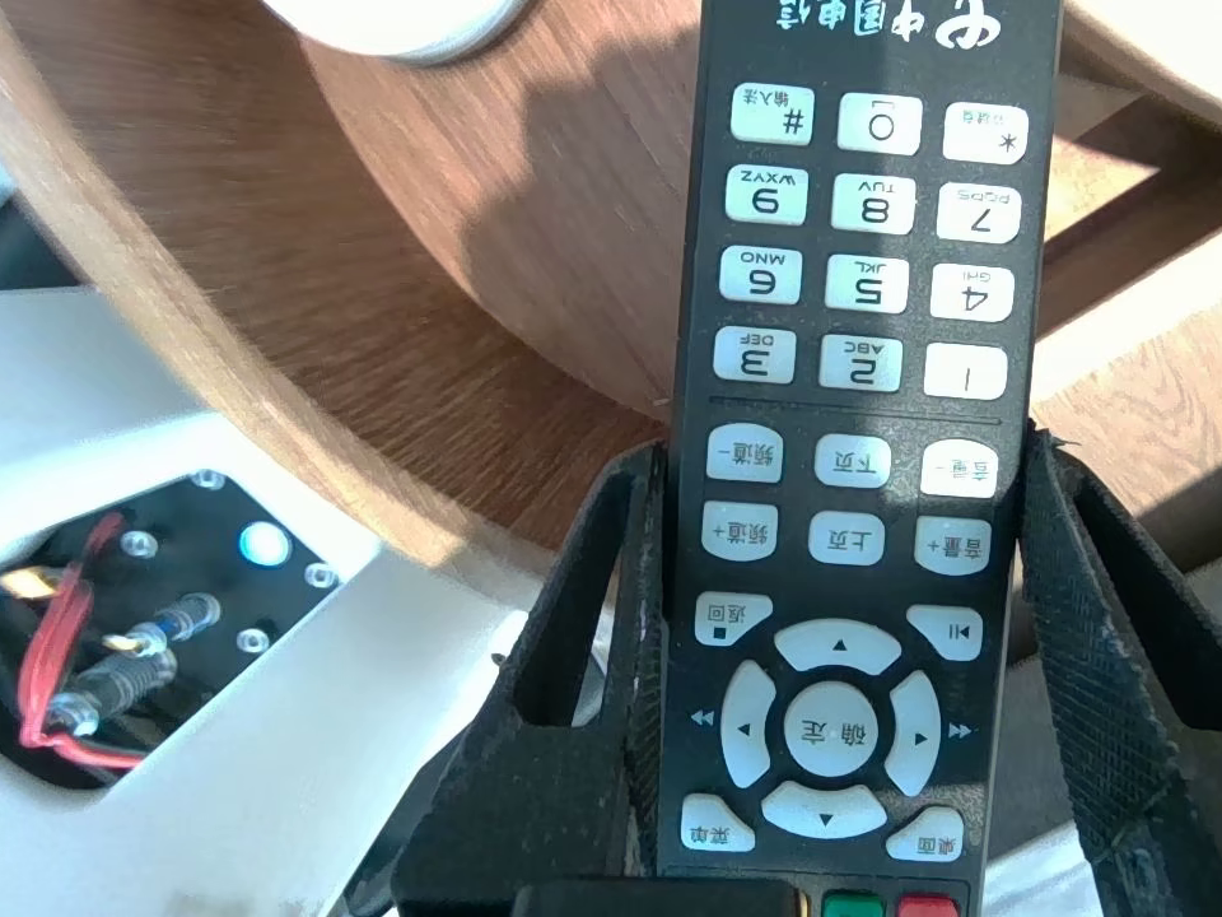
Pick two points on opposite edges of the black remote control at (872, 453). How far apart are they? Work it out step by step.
Physical size ≈ 4.7 cm
Opposite edges: (673, 438), (1017, 464)
Apparent size = √((1017 − 673)² + (464 − 438)²) = 345 px
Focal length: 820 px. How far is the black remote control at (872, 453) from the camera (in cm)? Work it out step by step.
Depth = focal length × physical size ÷ apparent size = 820 × 4.7 ÷ 345 = 11.2 cm
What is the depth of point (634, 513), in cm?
10.4
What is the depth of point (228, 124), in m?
0.217
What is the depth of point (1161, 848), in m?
0.073
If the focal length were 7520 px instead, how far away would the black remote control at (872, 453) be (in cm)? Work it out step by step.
Depth = focal length × physical size ÷ apparent size = 7520 × 4.7 ÷ 345 = 102.4 cm
